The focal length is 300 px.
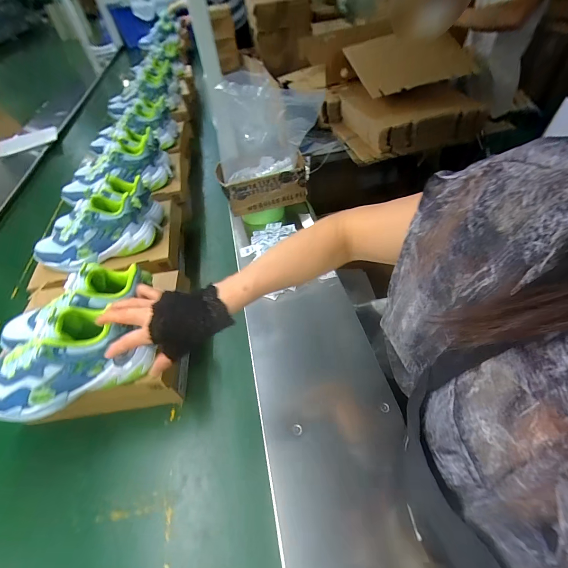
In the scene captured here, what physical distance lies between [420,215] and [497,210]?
0.069 metres

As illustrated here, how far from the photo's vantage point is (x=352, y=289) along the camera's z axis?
1.009m

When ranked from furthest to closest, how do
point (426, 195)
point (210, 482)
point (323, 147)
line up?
point (323, 147) → point (210, 482) → point (426, 195)

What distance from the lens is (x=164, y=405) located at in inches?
23.41

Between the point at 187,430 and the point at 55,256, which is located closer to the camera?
the point at 187,430

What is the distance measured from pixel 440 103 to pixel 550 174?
1.301m

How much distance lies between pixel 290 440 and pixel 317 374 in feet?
0.465

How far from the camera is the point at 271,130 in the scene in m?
0.753

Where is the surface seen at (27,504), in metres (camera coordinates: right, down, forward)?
(-0.445, 0.382, 0.523)

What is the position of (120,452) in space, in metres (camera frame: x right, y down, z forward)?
(-0.297, 0.306, 0.549)

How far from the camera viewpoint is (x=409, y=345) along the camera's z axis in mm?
309

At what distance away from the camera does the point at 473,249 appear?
213 millimetres

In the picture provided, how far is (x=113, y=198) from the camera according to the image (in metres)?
0.691

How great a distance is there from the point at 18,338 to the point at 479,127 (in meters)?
1.479

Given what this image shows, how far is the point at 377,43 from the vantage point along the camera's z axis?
1.188 metres

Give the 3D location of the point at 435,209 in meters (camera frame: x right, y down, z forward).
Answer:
(0.123, -0.061, 0.245)

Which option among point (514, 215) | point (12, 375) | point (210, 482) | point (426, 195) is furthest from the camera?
point (210, 482)

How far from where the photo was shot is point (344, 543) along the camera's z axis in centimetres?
43.5

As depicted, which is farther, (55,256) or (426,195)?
(55,256)

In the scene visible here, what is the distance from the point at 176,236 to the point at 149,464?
21.14 inches

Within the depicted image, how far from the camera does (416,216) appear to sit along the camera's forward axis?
0.856ft

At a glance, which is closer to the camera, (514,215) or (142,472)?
(514,215)

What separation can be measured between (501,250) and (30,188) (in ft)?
6.340
